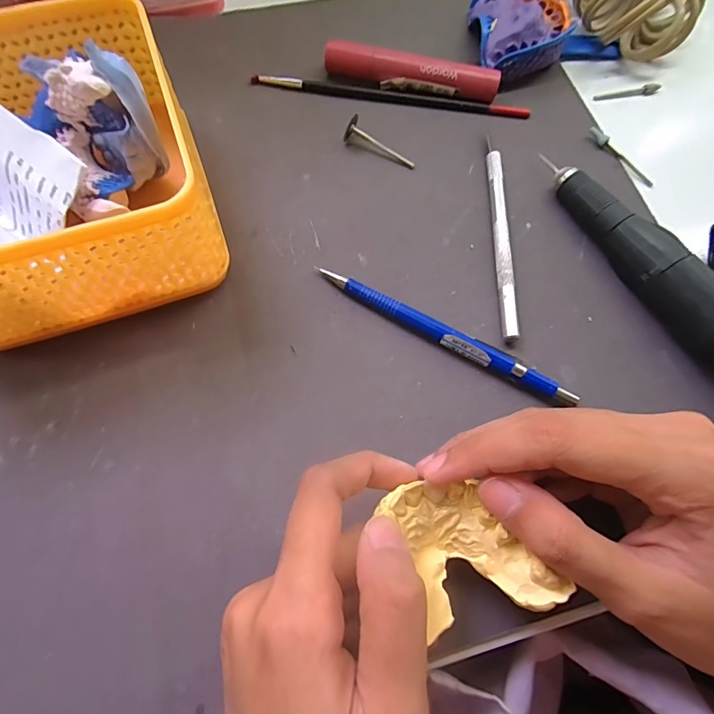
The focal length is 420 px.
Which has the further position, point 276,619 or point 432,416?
point 432,416

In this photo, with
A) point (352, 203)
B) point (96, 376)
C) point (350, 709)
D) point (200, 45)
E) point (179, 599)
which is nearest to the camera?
point (350, 709)

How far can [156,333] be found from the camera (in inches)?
8.07

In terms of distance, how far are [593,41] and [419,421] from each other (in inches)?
11.13

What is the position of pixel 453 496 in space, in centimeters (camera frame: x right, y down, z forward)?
(3.6, 5.2, 15.7)

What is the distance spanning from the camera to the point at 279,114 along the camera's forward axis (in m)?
0.26

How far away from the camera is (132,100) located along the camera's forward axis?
0.573 ft

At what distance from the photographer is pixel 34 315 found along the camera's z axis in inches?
7.20

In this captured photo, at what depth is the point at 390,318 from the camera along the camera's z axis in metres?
0.21

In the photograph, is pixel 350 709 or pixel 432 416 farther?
pixel 432 416

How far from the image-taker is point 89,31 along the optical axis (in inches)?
7.99

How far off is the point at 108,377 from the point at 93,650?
0.360ft

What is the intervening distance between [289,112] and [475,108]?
11.4 centimetres

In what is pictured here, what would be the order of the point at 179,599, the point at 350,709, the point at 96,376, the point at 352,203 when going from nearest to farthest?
the point at 350,709, the point at 179,599, the point at 96,376, the point at 352,203

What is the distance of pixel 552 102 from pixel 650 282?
14.3 centimetres

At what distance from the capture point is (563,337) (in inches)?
8.28

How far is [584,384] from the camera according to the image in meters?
0.20

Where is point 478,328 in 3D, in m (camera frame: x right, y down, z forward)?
(0.061, -0.015, 0.213)

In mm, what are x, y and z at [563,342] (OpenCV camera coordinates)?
(102, -7, 209)

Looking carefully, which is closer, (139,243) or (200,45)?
(139,243)

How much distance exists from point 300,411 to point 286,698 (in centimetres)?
10.8

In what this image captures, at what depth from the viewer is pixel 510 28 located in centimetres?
25.7

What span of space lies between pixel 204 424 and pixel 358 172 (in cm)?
16.4
